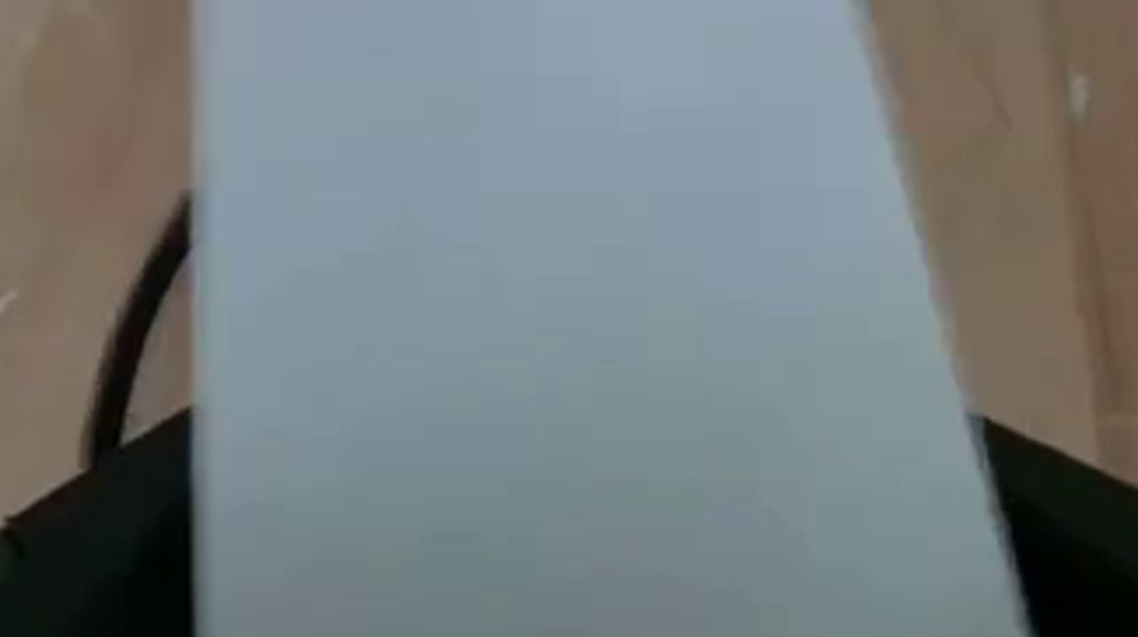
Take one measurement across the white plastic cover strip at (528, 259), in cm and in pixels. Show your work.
Actual span ≈ 4.9 cm
Opposite edges: (201, 261), (919, 257)
Apparent span = √((919 − 201)² + (261 − 257)²) = 718 px
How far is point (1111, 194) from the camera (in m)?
0.13
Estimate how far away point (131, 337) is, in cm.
12.4
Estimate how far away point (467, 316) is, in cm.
7.6
